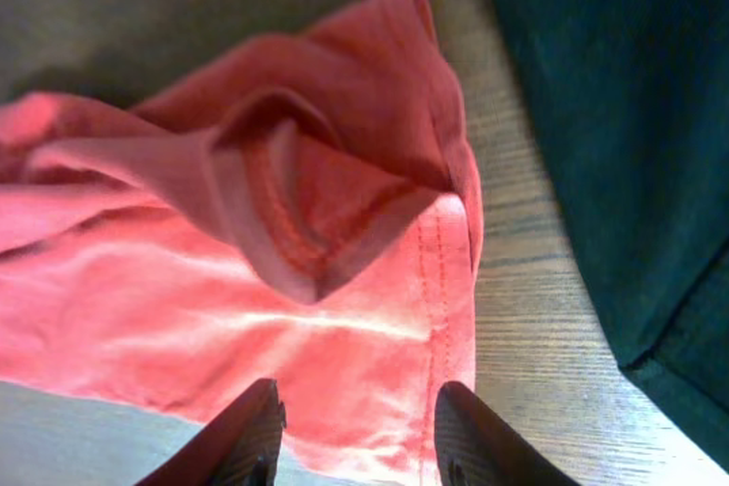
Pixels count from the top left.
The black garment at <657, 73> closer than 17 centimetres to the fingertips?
Yep.
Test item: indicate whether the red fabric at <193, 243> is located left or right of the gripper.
In the photo, the red fabric is found to the left of the gripper.
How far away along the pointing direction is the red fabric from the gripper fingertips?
Projected onto the approach axis, the distance from the fingertips to the red fabric comes to 8.2 centimetres.
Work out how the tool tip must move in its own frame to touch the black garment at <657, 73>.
The fingertips will meet the black garment at <657, 73> after a gripper-frame move of 6.7 centimetres to the right, 6.5 centimetres up and 3.2 centimetres forward.
